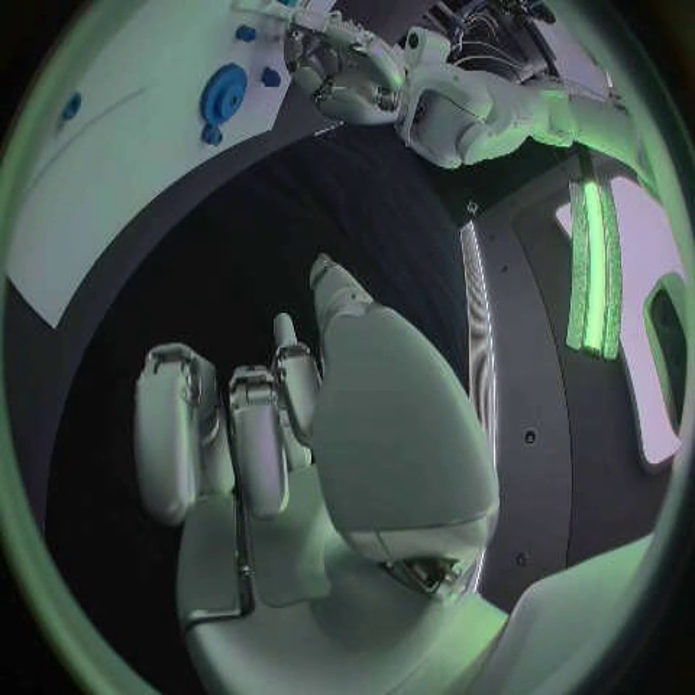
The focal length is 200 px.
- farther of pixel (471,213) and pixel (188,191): Pixel (471,213).
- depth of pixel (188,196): 19.6 cm.
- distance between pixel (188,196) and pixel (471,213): 297.0 cm.
